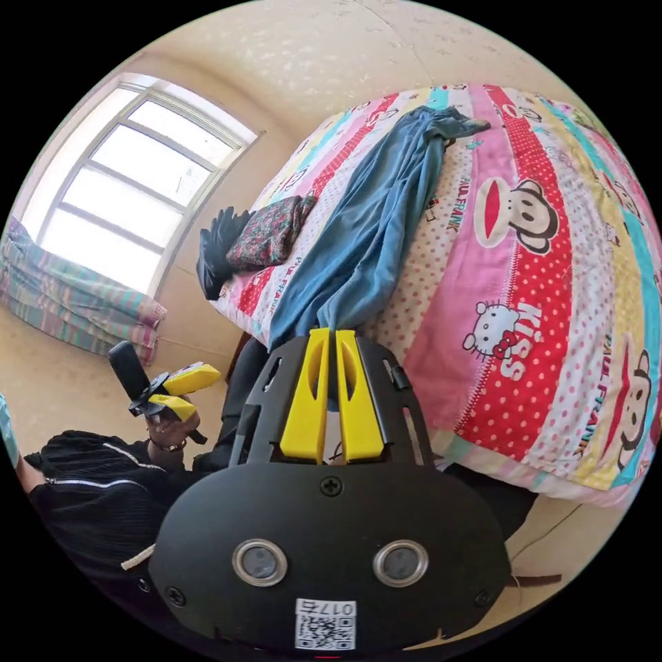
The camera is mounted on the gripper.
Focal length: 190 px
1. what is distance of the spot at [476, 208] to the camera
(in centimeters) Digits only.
25
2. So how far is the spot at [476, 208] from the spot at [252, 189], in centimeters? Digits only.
157
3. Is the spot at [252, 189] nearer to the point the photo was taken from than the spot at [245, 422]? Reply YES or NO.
NO.
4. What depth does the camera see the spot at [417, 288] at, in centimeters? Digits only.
29
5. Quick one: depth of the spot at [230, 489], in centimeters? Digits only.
4
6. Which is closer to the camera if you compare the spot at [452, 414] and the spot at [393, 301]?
spot at [452, 414]
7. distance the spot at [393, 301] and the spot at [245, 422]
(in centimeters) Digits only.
29
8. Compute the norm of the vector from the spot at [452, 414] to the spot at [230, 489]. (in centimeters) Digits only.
26
